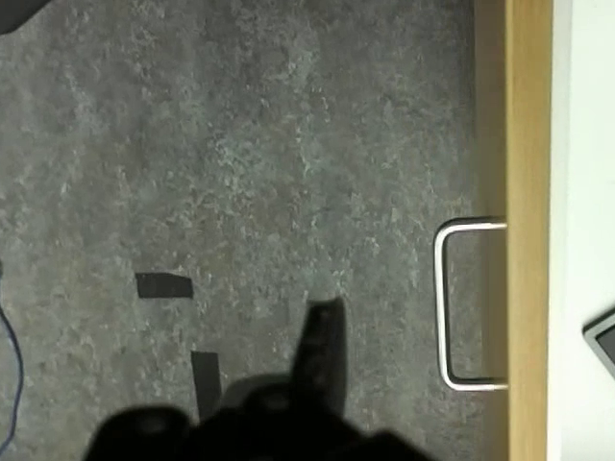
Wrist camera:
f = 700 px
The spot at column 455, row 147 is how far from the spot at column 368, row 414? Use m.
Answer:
0.535
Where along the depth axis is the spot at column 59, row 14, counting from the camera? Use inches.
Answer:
45.3
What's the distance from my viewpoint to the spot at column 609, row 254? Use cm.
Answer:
40.4
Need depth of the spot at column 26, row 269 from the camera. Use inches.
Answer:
51.9
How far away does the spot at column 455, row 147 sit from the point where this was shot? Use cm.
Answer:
112.4
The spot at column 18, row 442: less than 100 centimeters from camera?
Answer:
No.
